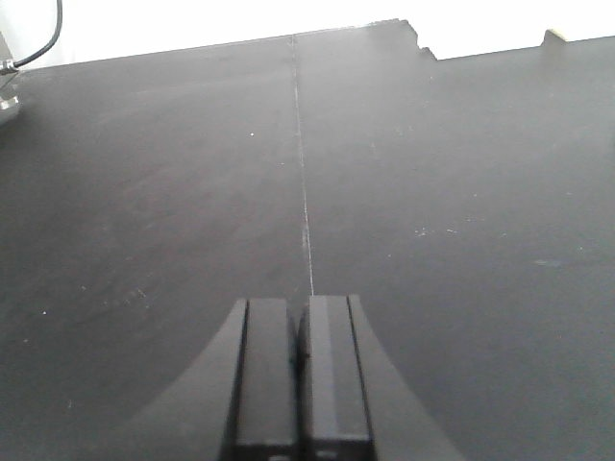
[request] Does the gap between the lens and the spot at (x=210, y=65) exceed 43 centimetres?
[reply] Yes
